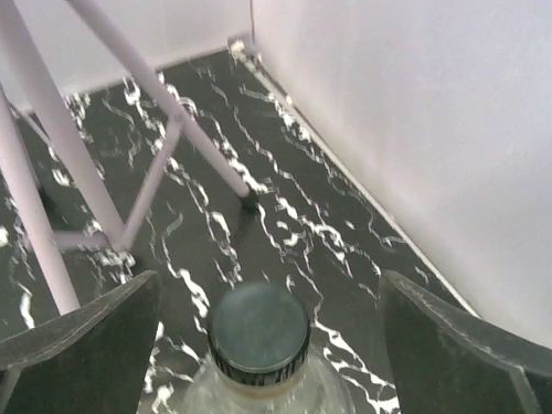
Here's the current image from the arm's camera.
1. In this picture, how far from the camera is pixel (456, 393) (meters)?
Pixel (456, 393) sits about 0.086 m away.
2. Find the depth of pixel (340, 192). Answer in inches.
Estimated at 18.7 in.
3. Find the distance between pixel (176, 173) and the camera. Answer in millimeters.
That's 491 mm.
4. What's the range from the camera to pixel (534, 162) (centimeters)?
Around 30.1 cm.
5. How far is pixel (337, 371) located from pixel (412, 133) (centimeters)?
About 22.3 cm apart.
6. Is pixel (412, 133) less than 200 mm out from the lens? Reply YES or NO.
NO.
